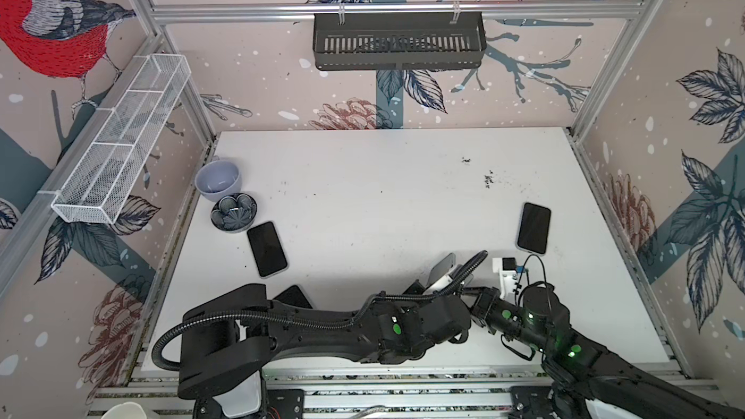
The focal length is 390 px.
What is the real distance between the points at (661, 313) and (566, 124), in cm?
61.0
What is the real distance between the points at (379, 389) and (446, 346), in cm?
16.6
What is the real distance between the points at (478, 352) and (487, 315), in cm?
17.2
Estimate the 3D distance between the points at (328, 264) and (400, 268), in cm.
17.9
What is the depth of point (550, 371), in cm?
63.4
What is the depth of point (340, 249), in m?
0.98
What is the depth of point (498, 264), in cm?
79.2
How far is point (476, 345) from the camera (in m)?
0.83
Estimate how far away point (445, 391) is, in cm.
78.1
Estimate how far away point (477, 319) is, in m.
0.72
